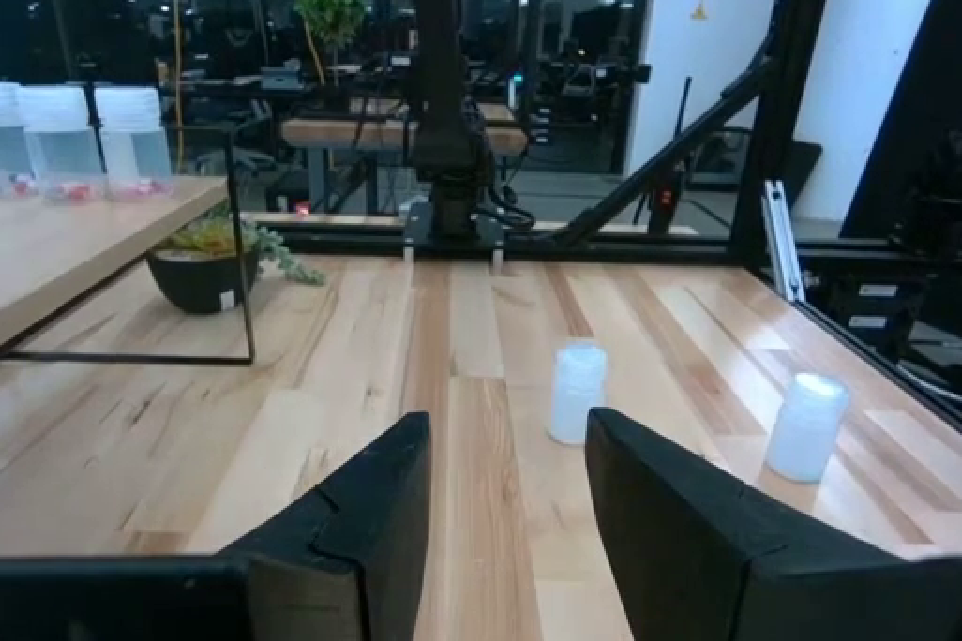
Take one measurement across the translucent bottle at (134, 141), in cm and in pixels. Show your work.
Real size ≈ 3.7 cm
Opposite edges: (102, 146), (165, 137)
Size in the image = √((165 - 102)² + (146 - 137)²) = 64 px
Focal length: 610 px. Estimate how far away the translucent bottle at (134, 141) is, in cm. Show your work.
Depth = focal length × real size / size in the image = 610 × 3.7 / 64 = 35.3 cm
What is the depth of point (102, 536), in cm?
31.5
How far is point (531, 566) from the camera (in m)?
0.31
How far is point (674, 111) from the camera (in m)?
3.80
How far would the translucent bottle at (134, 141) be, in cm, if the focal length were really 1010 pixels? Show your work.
Depth = focal length × real size / size in the image = 1010 × 3.7 / 64 = 58.4 cm
